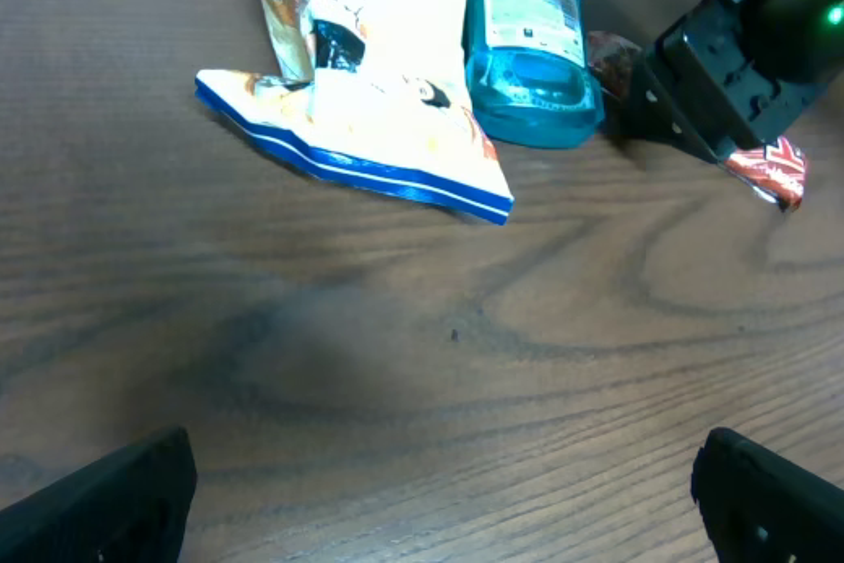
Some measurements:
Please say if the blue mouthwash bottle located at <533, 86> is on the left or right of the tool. right
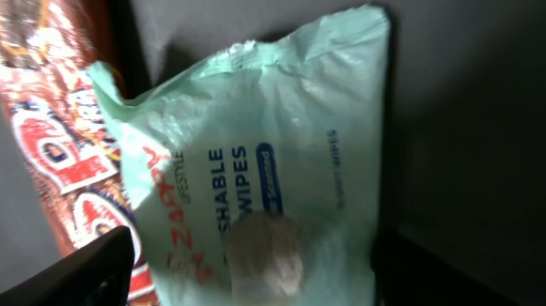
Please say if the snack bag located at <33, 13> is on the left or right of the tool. left
